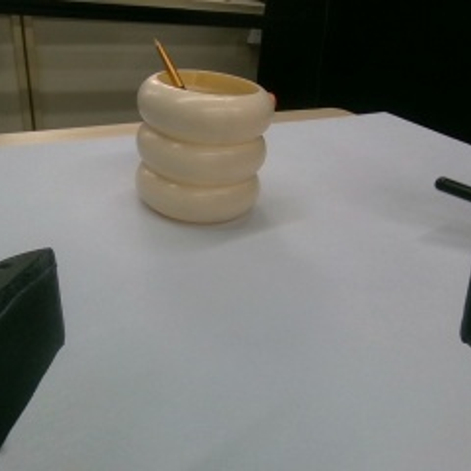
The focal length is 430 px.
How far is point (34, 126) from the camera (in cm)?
147.1
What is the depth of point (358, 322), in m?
0.257
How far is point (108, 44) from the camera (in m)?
1.477
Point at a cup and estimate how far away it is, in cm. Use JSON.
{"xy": [201, 144], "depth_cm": 29.6}
